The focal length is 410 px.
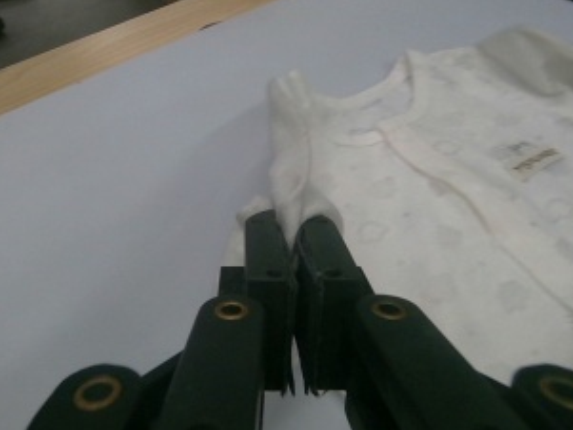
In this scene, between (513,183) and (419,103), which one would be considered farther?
(419,103)

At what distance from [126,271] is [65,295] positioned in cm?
3.0

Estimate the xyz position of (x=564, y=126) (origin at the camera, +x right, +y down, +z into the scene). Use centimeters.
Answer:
(17.9, -5.7, 28.6)

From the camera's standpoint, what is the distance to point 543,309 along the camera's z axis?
20.1cm

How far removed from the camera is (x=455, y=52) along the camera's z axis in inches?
12.98

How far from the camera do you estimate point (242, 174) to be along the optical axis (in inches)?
9.55

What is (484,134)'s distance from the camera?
277 mm

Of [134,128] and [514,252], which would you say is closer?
[514,252]

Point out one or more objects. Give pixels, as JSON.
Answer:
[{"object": "sleeve", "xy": [288, 187]}]

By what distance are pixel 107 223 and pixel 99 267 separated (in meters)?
0.03

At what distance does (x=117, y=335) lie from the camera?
177 mm

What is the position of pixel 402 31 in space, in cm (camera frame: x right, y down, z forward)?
(9.6, -15.3, 35.6)

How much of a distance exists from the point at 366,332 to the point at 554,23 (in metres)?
0.42

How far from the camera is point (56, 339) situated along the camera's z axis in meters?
0.17

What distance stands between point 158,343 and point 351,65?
0.25 m

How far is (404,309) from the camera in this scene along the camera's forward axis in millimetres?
74

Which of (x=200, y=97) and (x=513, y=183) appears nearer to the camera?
(x=513, y=183)

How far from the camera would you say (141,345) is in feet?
0.58
